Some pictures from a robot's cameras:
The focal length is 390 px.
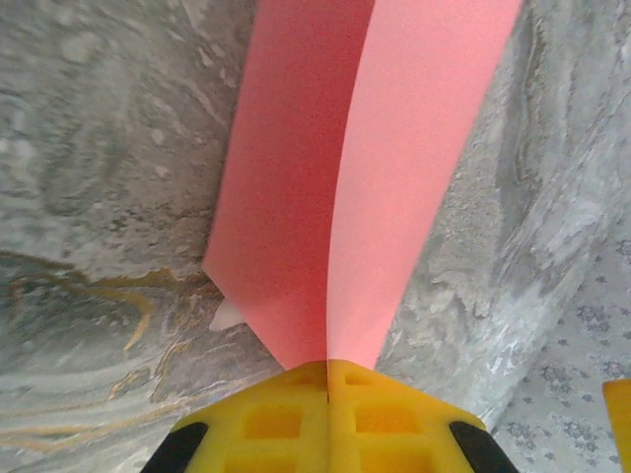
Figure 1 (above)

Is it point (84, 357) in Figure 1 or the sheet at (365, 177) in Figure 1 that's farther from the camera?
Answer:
The sheet at (365, 177) in Figure 1.
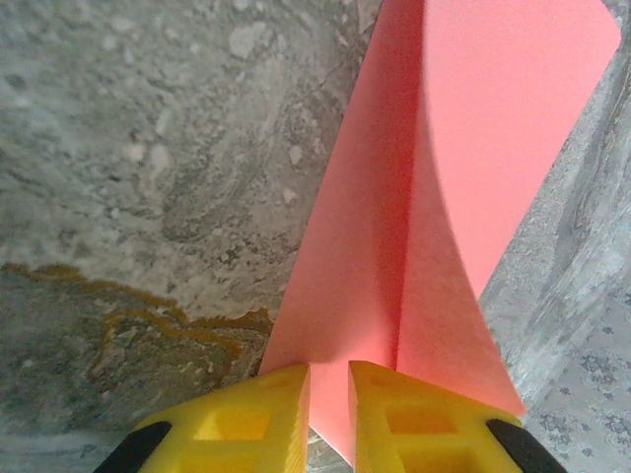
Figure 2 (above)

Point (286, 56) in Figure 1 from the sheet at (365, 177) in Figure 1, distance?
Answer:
0.044 metres.
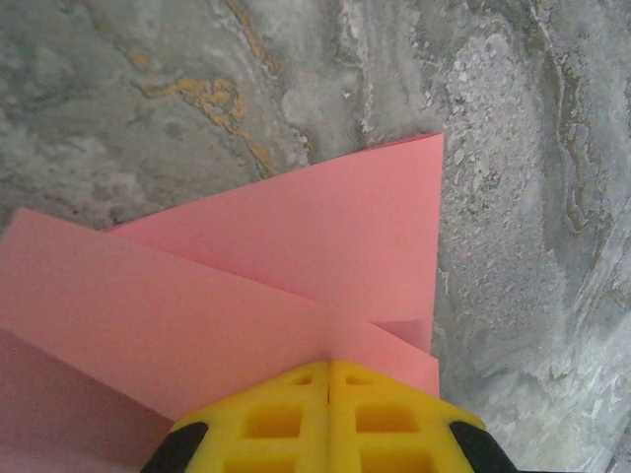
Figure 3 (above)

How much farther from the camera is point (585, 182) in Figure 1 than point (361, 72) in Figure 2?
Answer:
0.248 metres.
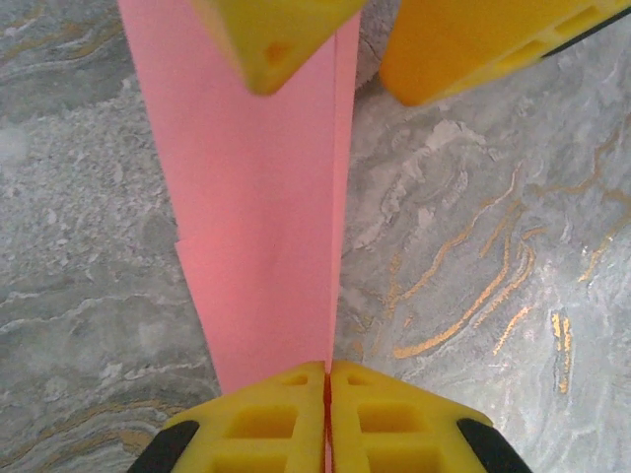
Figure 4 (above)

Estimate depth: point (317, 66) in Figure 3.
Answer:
0.066 metres.
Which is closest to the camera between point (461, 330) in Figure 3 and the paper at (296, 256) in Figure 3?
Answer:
The paper at (296, 256) in Figure 3.
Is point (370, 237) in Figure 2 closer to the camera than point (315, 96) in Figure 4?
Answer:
Yes.
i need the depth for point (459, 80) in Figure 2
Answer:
0.079 metres.
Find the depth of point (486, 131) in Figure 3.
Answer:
0.103 metres.
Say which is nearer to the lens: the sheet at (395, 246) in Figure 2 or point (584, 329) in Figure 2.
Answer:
The sheet at (395, 246) in Figure 2.
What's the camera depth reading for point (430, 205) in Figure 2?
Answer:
0.089 metres.
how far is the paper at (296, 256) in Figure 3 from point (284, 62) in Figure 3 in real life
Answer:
0.035 metres.
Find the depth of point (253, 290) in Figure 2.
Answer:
0.069 metres.
